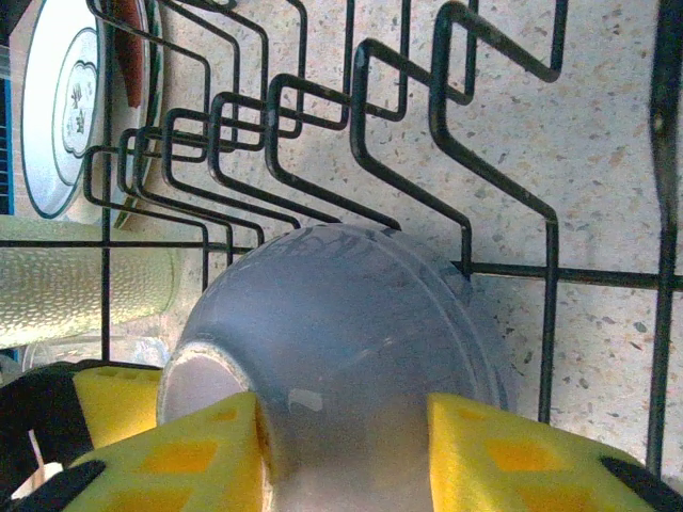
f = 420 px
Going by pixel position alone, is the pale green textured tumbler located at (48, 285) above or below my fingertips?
above

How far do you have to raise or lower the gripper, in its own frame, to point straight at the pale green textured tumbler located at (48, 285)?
down by 4.2 cm

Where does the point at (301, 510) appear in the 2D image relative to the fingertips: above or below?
below

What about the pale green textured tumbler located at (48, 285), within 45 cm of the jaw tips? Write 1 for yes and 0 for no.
1

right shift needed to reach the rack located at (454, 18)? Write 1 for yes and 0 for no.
1

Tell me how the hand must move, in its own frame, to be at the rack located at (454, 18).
right by 1.8 cm, up by 7.8 cm, forward by 1.7 cm

